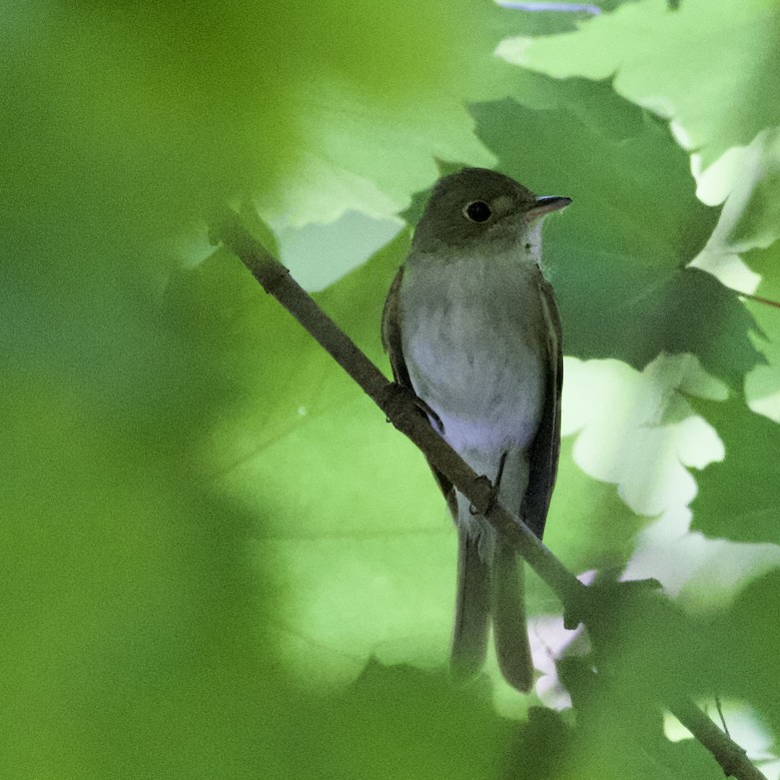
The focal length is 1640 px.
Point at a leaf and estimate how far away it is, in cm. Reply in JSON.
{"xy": [621, 230], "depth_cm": 44.4}
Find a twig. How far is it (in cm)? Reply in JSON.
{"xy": [394, 403], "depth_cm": 45.1}
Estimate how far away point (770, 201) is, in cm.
40.7
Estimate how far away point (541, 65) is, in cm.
40.2
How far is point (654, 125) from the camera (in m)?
0.422
